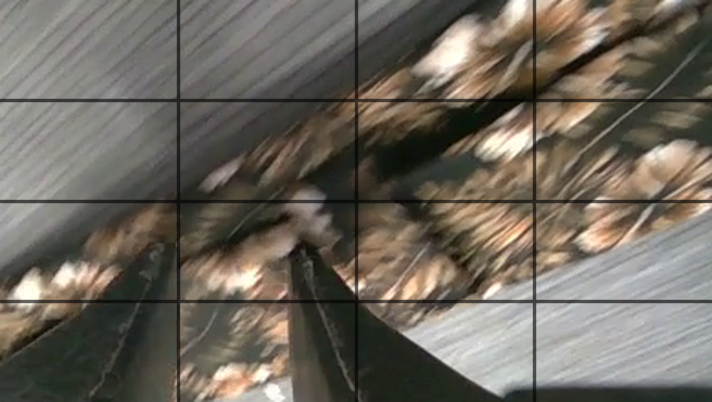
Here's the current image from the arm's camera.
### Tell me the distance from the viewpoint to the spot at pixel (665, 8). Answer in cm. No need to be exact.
12 cm

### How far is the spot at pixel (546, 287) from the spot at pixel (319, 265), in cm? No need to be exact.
7 cm

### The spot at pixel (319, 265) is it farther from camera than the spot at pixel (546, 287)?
no

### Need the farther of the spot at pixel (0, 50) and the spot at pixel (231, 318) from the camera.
the spot at pixel (231, 318)

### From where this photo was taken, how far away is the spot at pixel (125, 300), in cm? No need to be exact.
11 cm

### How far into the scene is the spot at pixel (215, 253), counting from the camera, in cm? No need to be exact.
15 cm

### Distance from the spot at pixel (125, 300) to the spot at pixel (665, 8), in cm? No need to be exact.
9 cm

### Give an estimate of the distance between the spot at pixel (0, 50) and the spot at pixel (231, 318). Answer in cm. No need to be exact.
7 cm

